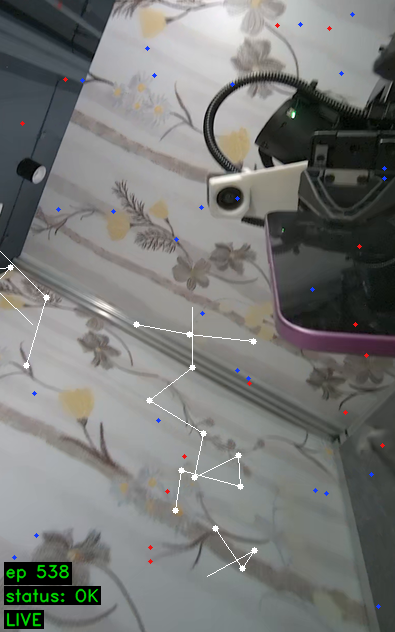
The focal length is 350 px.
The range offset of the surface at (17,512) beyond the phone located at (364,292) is 17.1 inches.
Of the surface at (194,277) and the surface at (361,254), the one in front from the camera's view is the surface at (361,254).
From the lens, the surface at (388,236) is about 7.1 inches away.
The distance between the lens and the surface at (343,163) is 9.8 inches.
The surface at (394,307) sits 4.9 inches from the camera.
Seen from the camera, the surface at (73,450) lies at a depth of 26.8 inches.
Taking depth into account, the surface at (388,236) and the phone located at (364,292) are 2.7 inches apart.
